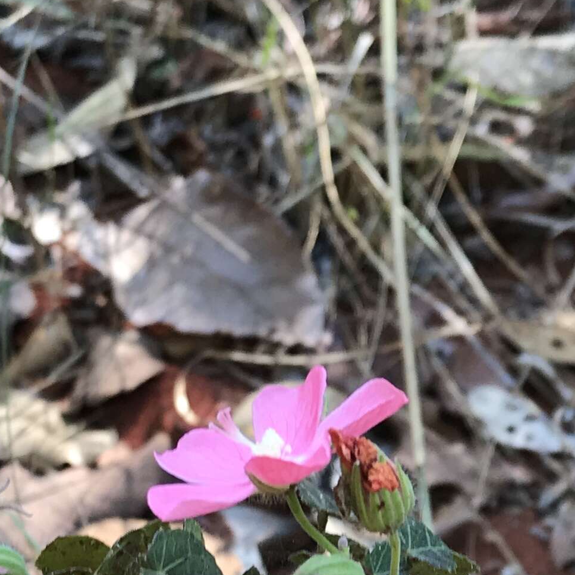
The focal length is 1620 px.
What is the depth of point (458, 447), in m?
0.730
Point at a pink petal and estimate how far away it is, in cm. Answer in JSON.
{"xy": [193, 500], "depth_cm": 29.8}
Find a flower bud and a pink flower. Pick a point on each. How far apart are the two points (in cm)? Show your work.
Flower bud: pixel (373, 485), depth ≈ 29.3 cm
Pink flower: pixel (270, 450), depth ≈ 32.3 cm
Gap in the image plane ≈ 2.2 cm
Depth gap = 32.3 - 29.3 = 3.0 cm
Total distance = sqrt(gap in the image plane^2 + depth gap^2) = sqrt(2.2^2 + 3.0^2) = 3.7 cm
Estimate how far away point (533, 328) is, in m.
0.817
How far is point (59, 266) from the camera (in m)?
0.769
